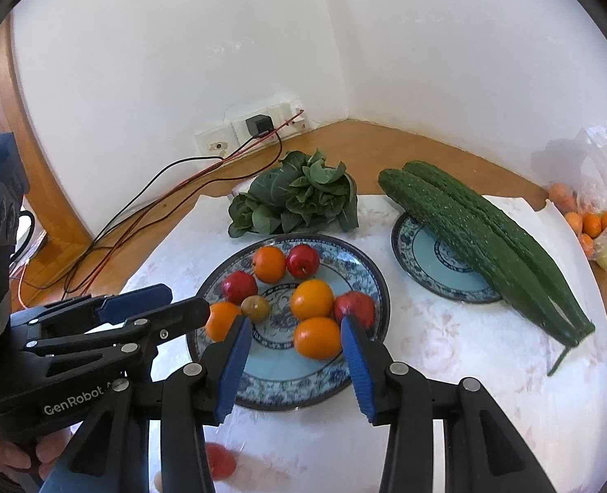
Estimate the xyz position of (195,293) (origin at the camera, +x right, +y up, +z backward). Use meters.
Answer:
(-0.120, -0.051, -0.257)

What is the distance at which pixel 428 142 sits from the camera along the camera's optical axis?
18.05 inches

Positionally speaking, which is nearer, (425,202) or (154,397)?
(154,397)

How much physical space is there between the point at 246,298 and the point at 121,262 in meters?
0.30

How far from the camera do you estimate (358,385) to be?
8.1 centimetres

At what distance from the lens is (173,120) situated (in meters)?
0.45

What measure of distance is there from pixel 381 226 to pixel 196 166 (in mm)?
447

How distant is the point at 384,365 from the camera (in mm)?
79

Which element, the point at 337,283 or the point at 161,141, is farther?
the point at 161,141

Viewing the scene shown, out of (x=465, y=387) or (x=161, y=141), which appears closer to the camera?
(x=465, y=387)

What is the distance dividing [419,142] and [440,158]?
8.7 centimetres

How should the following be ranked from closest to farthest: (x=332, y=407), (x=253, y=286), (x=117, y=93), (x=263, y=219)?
(x=332, y=407) < (x=253, y=286) < (x=263, y=219) < (x=117, y=93)

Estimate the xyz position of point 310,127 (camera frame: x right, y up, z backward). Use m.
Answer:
(0.021, 0.324, -0.630)

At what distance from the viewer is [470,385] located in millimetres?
62

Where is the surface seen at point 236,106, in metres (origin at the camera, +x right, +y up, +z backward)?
(-0.151, 0.325, -0.505)

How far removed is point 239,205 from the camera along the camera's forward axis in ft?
0.98

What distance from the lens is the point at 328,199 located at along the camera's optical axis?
0.28m

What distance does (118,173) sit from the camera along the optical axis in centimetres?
42.8

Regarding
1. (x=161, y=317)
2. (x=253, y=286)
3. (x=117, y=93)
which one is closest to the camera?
(x=161, y=317)

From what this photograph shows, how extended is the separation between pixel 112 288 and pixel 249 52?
560mm

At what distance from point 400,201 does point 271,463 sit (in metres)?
0.27

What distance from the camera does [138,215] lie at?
18.56 inches

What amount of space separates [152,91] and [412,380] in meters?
0.60
